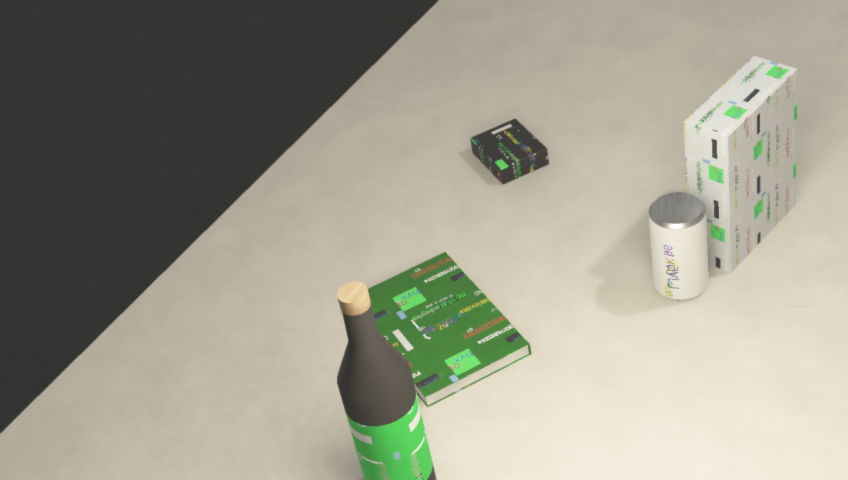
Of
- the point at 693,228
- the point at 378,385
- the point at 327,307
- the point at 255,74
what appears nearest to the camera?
the point at 378,385

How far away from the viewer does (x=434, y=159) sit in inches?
78.72

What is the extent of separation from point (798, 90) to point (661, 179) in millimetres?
266

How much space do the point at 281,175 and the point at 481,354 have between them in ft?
1.66

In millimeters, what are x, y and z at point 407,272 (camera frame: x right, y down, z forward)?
(-21, 41, 1798)

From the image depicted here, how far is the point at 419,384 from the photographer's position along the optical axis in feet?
5.40

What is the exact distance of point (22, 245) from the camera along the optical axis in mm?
3380

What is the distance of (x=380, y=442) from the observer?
1444 mm

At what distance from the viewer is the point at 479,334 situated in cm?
169.3

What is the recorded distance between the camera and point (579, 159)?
194.7 centimetres

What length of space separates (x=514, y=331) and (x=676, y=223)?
23.1 cm

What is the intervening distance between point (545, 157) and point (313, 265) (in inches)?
13.90

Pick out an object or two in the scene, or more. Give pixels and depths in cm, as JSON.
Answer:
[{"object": "can", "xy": [679, 245], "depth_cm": 164.6}, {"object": "box", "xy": [744, 158], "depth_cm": 164.7}]

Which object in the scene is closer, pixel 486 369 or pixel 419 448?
pixel 419 448

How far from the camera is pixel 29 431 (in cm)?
171.5

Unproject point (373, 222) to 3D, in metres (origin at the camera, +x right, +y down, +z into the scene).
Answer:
(-0.068, -0.024, 1.914)

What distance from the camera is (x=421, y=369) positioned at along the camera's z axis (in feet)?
5.46

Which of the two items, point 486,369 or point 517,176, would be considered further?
point 517,176
